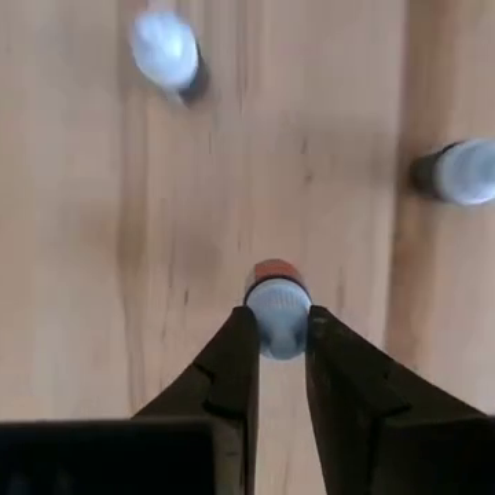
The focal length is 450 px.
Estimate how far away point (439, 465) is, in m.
0.04
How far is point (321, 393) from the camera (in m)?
0.08
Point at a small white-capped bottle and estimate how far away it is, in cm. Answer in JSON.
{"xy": [476, 171], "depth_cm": 11.7}
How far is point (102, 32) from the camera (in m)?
0.15
